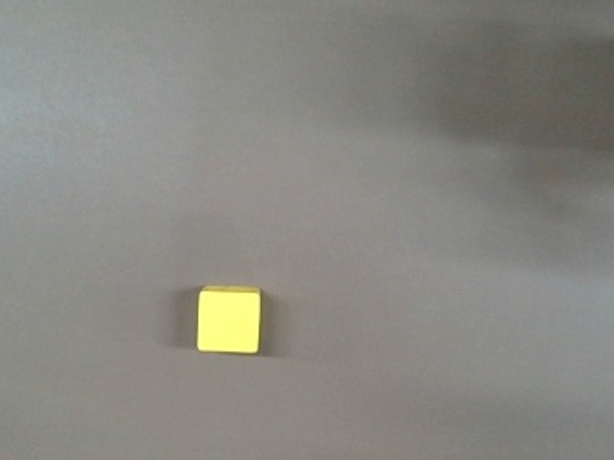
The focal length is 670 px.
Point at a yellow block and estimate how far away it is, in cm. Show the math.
Location: (228, 307)
Edge pixels: (228, 286), (228, 352)
Span in pixels = 352 − 286 = 66 px
Physical span ≈ 5.3 cm
Depth = focal length × physical span ÷ span in pixels = 670 × 5.3 ÷ 66 = 53.8 cm
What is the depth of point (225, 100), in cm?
56.8
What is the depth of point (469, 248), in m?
0.58
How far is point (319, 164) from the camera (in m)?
0.57
